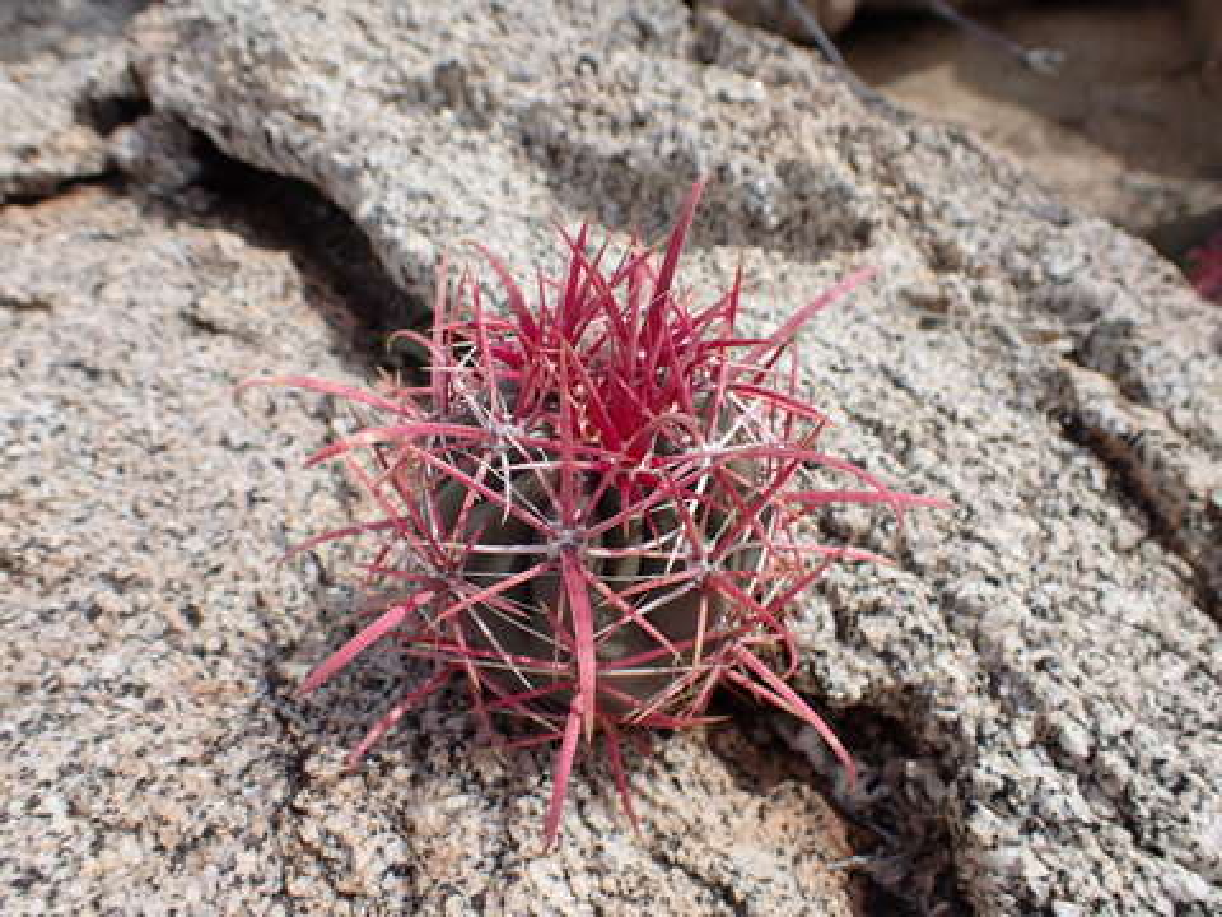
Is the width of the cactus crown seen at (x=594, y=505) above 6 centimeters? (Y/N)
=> Y
